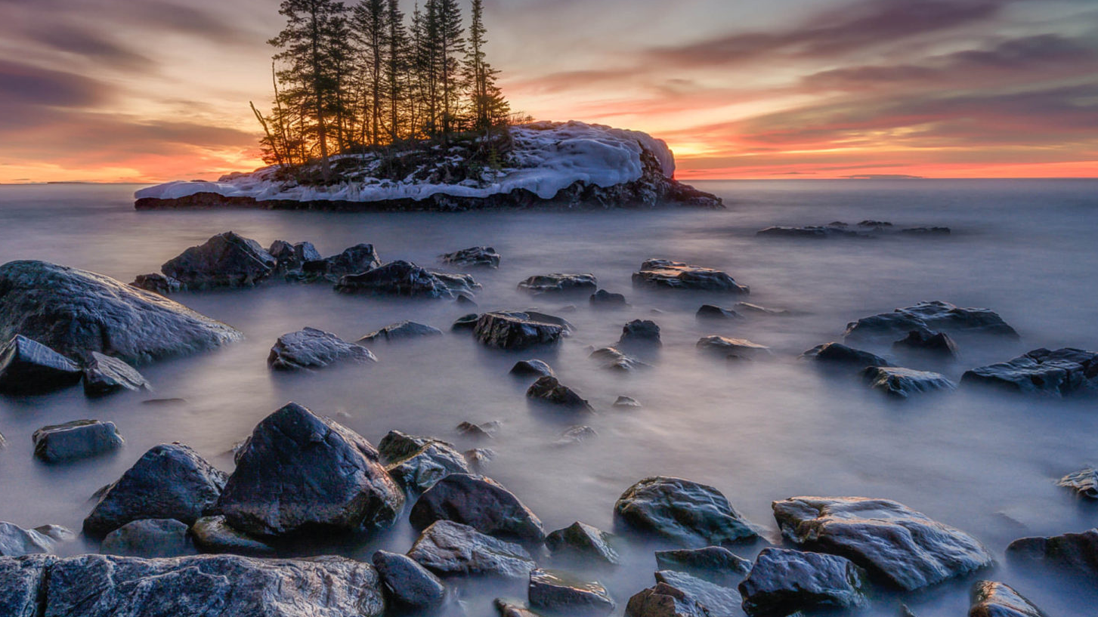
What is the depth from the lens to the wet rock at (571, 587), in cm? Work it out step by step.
Edges: (528, 595), (612, 597)
Real span across the view ≈ 37.7 cm
Apparent span = √((612 - 528)² + (597 - 595)²) = 84 px
Focal length ≈ 600 px
Depth = focal length × real span / apparent span = 600 × 37.7 / 84 = 269.3 cm
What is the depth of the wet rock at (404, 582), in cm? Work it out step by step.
Edges: (372, 556), (439, 602)
Real span across the view ≈ 35.9 cm
Apparent span = √((439 - 372)² + (602 - 556)²) = 81 px
Depth = focal length × real span / apparent span = 600 × 35.9 / 81 = 265.9 cm
